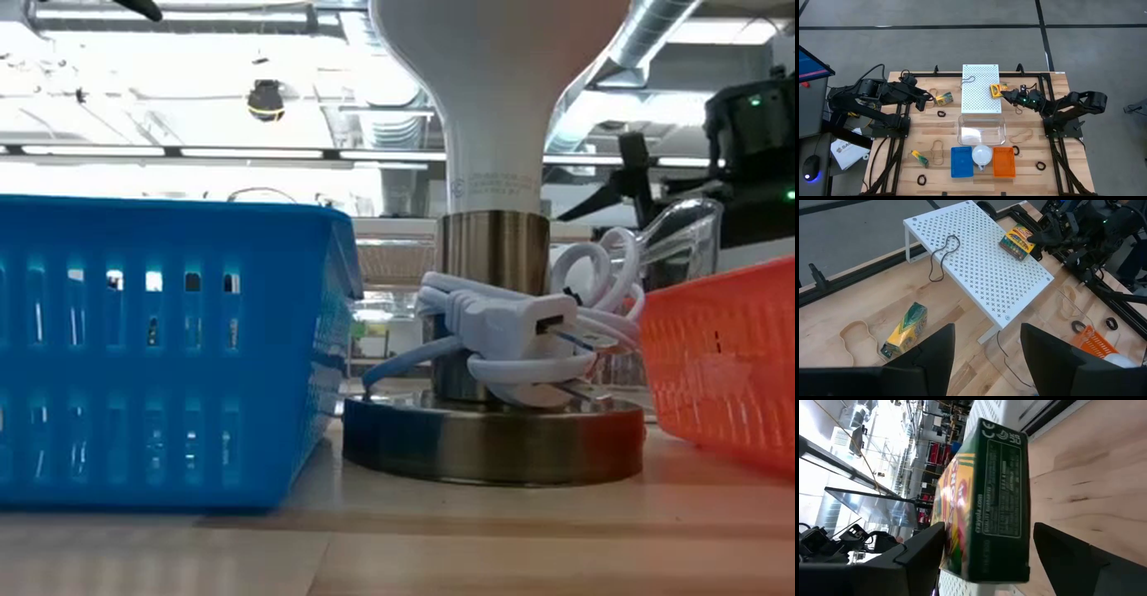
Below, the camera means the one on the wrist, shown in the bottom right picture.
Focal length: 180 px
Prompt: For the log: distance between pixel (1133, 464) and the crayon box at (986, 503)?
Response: Straight line: 0.6 ft.

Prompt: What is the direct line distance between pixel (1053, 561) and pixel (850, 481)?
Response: Roughly 12.2 ft.

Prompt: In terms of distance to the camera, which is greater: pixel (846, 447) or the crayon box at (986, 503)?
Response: Pixel (846, 447) lies farther out.

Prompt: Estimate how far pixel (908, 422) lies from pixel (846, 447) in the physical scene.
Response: Around 5.7 ft, point to point.

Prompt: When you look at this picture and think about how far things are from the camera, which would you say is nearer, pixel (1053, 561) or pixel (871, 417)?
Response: pixel (1053, 561)

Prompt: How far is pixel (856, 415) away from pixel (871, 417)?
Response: ~1.5 ft

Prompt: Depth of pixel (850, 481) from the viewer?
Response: Somewhere near 10.1 ft.

